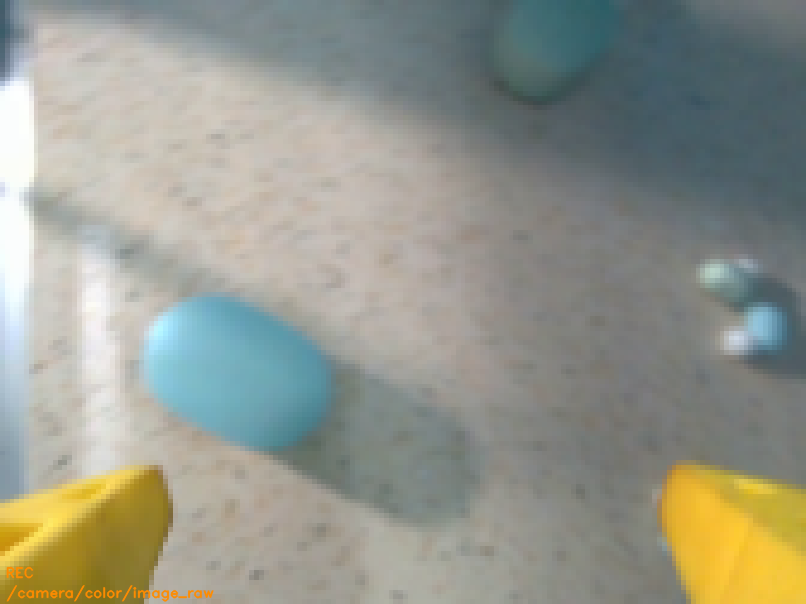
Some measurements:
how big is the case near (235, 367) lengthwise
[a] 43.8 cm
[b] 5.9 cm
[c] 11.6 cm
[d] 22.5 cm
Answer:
b
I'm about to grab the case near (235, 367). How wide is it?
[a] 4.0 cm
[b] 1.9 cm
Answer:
a
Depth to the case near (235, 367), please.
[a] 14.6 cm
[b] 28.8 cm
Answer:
a
